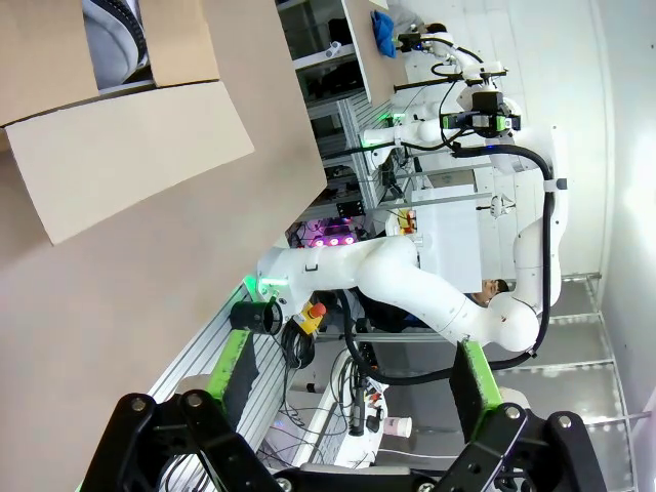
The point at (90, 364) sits 389 millimeters from the camera.
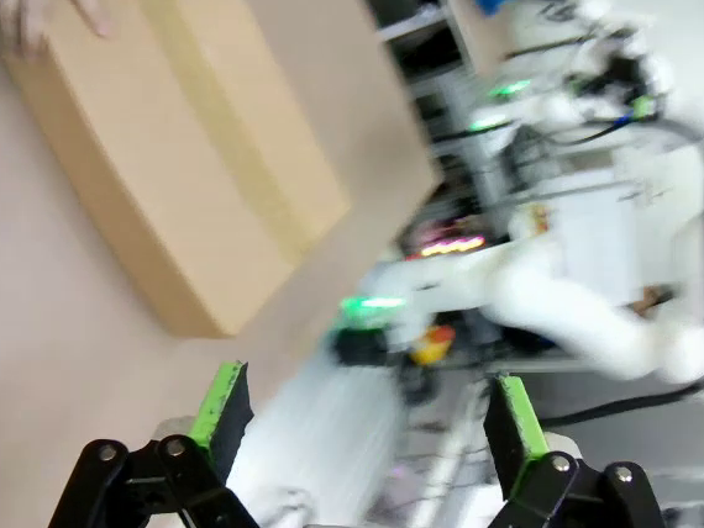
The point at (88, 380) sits 367 millimeters from the camera.
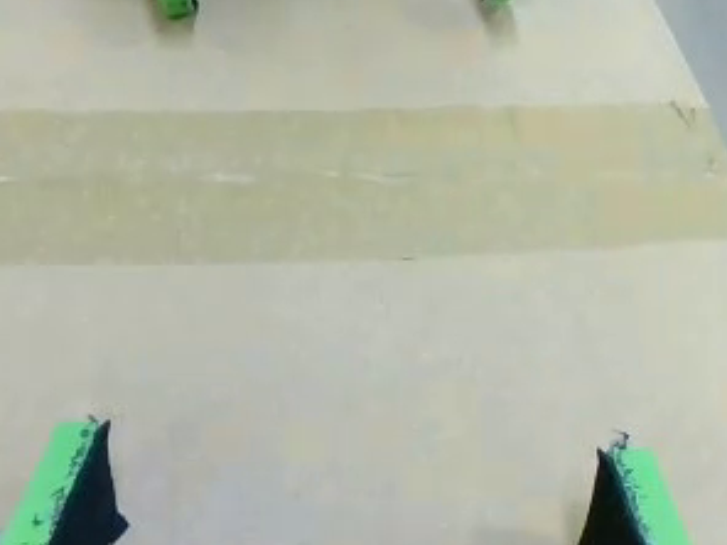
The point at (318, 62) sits 219 millimeters from the camera.
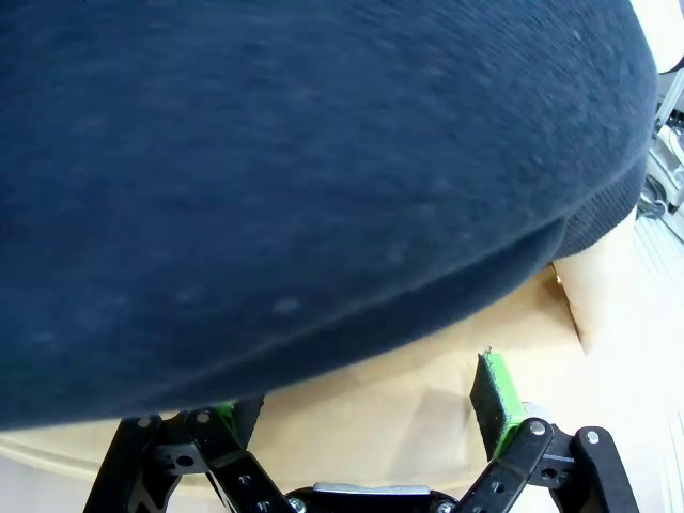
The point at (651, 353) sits 422 millimeters from the camera.
